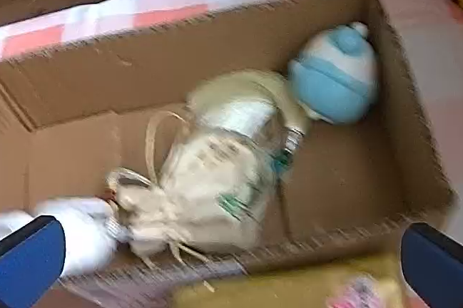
The width across the blue plush works out to 4.6 cm.
Of the cardboard box and the blue plush, the one sitting further away is the blue plush.
